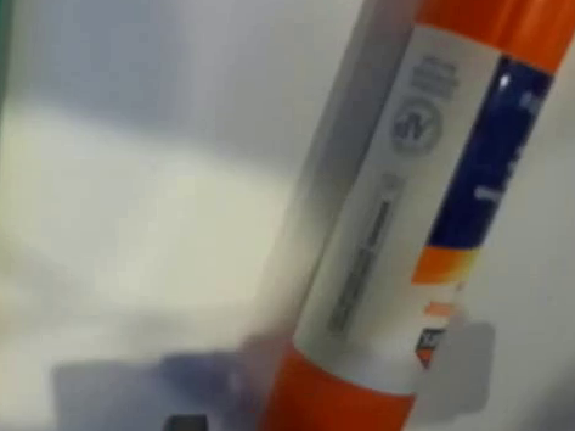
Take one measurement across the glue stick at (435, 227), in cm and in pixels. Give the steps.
Real size ≈ 2.5 cm
Edge pixels: (350, 191), (482, 248)
Size in pixels = sqrt((482 - 350)^2 + (248 - 191)^2) = 144 px
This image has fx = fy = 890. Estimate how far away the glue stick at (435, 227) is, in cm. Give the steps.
Distance = focal length * real size / size in pixels = 890 * 2.5 / 144 = 15.5 cm
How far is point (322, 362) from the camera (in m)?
0.16
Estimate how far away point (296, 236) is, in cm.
17.6
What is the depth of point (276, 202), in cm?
17.2
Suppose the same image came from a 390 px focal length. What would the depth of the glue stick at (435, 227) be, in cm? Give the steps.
Distance = focal length * real size / size in pixels = 390 * 2.5 / 144 = 6.8 cm
